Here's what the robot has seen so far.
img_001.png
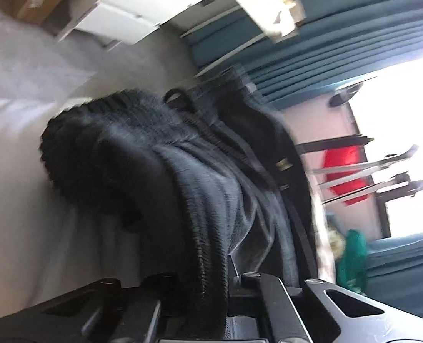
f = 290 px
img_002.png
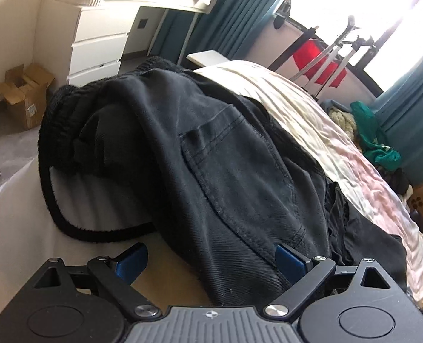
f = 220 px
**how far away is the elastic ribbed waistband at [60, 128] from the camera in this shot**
~0.15 m.

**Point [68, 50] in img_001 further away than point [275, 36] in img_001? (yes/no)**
No.

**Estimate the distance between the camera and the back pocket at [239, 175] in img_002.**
~0.24 m.

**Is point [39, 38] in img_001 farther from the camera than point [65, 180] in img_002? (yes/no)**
Yes.

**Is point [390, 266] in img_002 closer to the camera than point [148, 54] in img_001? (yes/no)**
Yes.

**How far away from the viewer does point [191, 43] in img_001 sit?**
~2.08 m.

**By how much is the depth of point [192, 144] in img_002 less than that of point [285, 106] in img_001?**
1.76 m.

